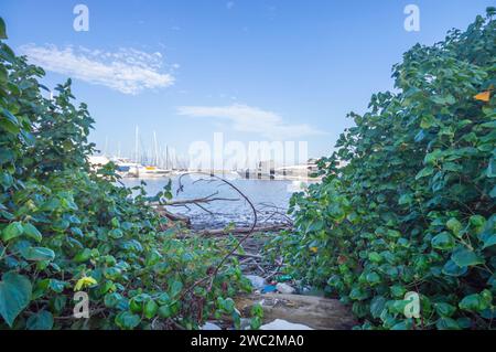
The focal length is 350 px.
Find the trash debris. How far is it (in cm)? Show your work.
Pixel: (283, 326)
Endpoints: (261, 326), (312, 329)
Span in pixels = √((312 - 261)² + (329 - 326)²) = 51 px
Actual span ≈ 43.9 cm
Depth = focal length · actual span / span in pixels = 350 · 43.9 / 51 = 301.3 cm
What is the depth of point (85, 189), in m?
3.392
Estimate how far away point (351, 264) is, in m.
3.481
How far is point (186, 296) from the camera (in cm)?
302.7
